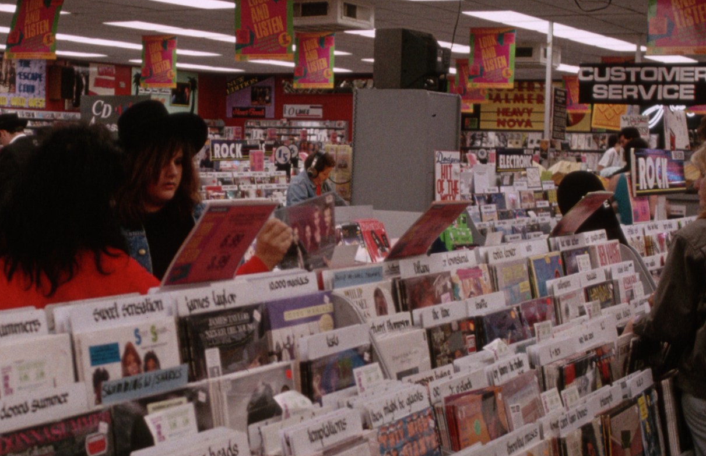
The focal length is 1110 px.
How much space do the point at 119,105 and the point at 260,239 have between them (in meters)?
4.45

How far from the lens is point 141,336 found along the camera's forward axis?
1.98 meters

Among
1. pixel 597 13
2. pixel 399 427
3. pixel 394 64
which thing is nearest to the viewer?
pixel 399 427

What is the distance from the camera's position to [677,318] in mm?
3378

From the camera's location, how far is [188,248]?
2.13 m

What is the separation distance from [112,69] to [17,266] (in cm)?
1910

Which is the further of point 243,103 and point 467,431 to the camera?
point 243,103

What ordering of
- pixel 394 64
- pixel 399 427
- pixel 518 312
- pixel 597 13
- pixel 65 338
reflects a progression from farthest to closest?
pixel 597 13, pixel 394 64, pixel 518 312, pixel 399 427, pixel 65 338

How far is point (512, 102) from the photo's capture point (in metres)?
21.5

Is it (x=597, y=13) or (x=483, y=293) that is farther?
(x=597, y=13)

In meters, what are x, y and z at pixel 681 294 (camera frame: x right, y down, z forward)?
(0.95, 0.20, 3.38)

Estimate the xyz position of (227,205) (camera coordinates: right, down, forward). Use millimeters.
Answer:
(-238, -43, 2076)

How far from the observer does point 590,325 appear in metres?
3.20

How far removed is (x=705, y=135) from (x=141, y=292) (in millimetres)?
2691

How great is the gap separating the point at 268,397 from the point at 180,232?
4.31 ft

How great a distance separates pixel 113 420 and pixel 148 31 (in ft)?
46.1

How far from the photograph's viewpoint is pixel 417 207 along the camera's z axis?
5.88 meters

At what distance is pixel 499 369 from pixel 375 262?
988 millimetres

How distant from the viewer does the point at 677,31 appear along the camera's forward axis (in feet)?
29.8

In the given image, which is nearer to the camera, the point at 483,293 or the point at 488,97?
the point at 483,293

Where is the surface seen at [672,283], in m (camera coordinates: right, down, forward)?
(0.93, 0.17, 3.39)

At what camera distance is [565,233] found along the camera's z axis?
13.5ft

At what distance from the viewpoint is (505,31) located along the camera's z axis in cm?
1420
